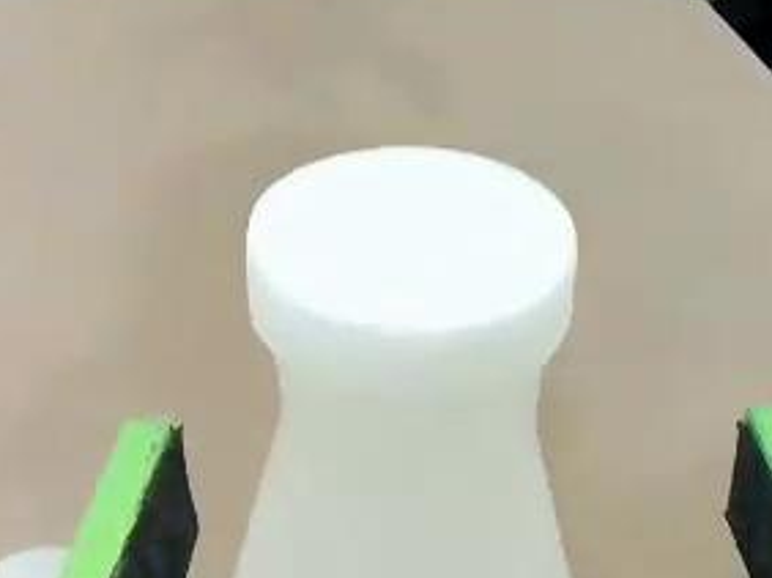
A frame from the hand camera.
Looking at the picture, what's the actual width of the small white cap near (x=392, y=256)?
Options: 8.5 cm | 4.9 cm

4.9 cm

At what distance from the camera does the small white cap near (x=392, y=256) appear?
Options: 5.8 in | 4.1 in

5.8 in

